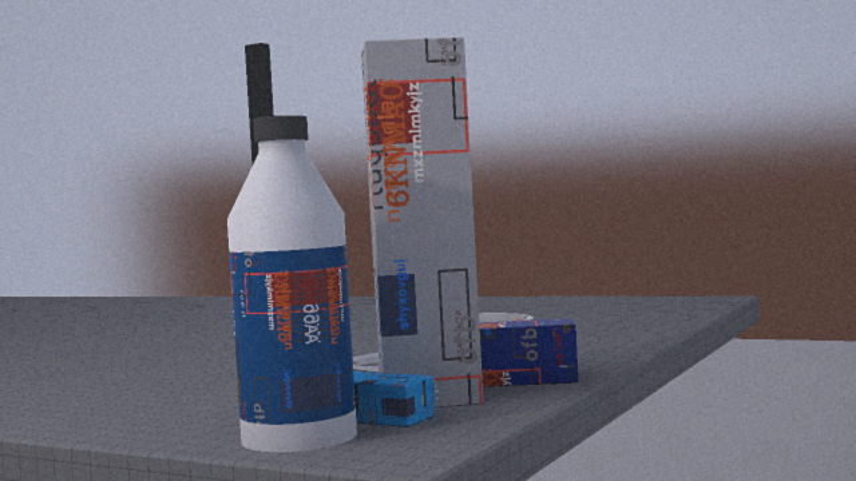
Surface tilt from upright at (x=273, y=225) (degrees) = 0 degrees
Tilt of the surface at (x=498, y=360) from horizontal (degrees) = 90 degrees
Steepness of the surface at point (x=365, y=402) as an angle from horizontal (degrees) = 90 degrees
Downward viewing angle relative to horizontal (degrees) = 2 degrees
